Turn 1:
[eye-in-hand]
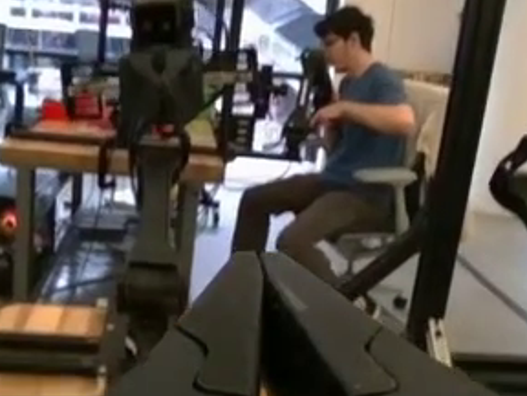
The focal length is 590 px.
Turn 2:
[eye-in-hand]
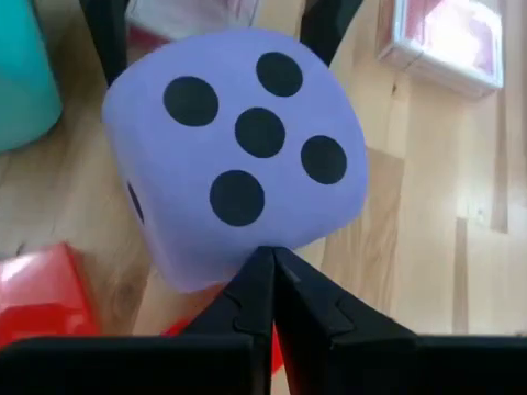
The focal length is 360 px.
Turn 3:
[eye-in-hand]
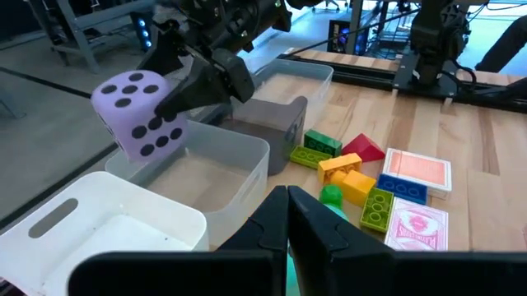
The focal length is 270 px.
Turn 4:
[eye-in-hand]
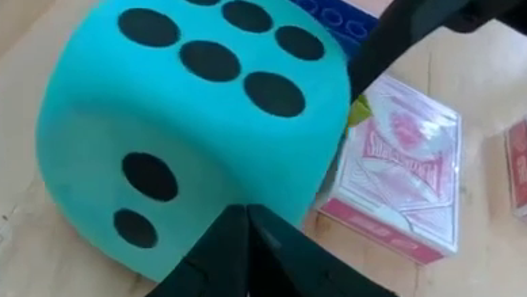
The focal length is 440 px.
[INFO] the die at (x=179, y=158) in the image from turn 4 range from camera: 0.1 m.
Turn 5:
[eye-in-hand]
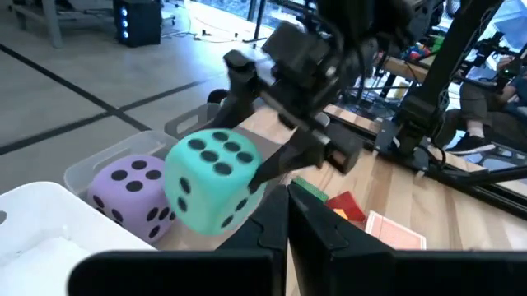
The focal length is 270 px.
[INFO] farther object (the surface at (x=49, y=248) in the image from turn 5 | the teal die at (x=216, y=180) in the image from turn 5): The surface at (x=49, y=248) in the image from turn 5.
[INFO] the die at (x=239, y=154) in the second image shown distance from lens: 0.1 m.
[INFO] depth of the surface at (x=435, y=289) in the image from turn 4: 0.2 m.
